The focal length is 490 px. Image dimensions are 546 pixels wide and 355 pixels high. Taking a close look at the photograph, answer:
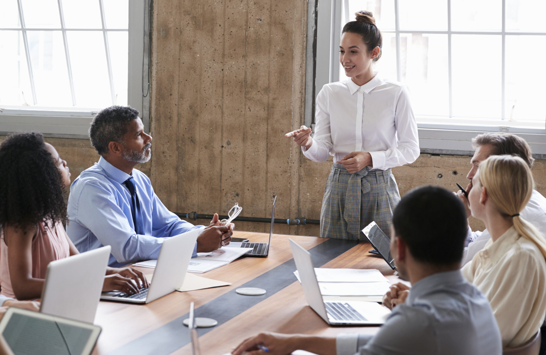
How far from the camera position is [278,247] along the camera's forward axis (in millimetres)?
2369

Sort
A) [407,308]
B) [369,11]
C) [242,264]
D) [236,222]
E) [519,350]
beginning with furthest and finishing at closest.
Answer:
[236,222] → [369,11] → [242,264] → [519,350] → [407,308]

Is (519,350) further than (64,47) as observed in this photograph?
No

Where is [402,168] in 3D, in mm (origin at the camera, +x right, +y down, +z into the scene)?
(971, -64, 3707)

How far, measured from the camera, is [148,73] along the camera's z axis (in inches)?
160

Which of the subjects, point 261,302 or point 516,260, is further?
point 261,302

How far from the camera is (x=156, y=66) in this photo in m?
4.03

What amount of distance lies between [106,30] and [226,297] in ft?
11.5

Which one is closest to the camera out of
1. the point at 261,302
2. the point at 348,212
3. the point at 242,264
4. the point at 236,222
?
the point at 261,302

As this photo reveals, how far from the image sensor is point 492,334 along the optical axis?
37.9 inches

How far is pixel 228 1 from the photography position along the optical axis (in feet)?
12.6

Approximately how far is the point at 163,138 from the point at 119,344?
9.62 feet

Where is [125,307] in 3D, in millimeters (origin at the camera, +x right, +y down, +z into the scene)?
(-455, 400, 1525)

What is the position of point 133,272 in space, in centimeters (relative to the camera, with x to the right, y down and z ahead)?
(-48, 32, 170)

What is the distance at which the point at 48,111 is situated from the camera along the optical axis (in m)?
4.46

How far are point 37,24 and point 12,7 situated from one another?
0.98 feet

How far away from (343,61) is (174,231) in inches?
51.2

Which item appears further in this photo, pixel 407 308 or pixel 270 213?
pixel 270 213

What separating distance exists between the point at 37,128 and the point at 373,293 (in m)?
3.74

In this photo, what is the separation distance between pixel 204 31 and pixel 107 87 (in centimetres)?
118

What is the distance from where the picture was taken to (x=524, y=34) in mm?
3637

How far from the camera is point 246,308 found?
154 centimetres

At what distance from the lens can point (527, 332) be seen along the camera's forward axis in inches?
51.1
